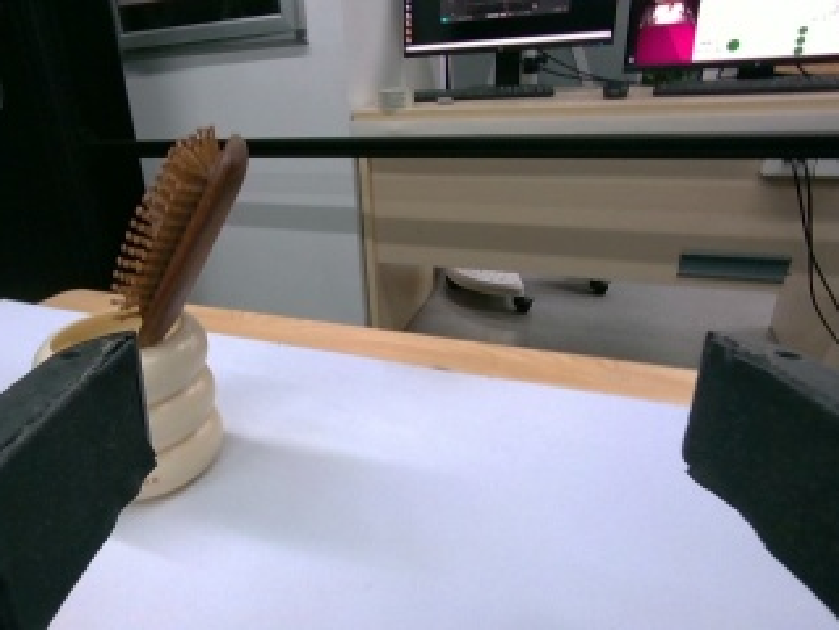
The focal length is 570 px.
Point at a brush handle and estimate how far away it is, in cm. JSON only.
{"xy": [226, 174], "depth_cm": 28.9}
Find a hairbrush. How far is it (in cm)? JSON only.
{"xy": [176, 221], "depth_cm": 29.6}
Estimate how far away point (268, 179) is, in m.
1.66
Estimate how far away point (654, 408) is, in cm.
40.9
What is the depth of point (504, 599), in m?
0.27
